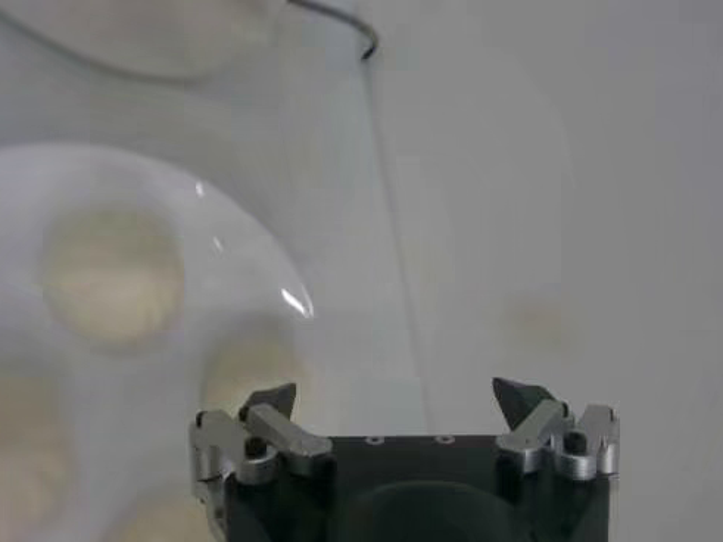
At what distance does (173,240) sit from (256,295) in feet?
0.254

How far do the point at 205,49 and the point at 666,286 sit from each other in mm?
438

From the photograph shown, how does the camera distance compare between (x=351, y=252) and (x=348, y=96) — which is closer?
(x=351, y=252)

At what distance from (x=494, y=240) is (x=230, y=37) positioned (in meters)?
0.316

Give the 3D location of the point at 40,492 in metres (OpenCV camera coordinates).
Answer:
(-0.163, 0.113, 0.248)

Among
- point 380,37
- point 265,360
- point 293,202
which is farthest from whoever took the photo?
point 380,37

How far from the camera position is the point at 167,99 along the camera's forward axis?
0.375 metres

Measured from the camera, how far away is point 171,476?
1.000 ft

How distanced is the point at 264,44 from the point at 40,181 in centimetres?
27.5

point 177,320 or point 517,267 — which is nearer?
point 177,320

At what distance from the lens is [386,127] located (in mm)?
591

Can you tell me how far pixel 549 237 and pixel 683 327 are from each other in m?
0.137

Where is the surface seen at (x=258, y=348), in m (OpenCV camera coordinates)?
(-0.080, 0.060, 0.378)

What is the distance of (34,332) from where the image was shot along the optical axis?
0.879 feet

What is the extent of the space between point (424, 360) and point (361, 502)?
41.7cm

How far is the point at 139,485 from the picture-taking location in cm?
29.0

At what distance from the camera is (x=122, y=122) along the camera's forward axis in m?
0.343

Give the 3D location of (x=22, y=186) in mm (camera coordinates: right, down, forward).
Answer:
(-183, -46, 267)

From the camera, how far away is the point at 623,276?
421 mm

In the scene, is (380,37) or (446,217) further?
(380,37)

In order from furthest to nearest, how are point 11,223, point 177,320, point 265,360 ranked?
point 265,360 > point 177,320 > point 11,223

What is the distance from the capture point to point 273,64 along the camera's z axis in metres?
0.477

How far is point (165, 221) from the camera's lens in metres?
0.337
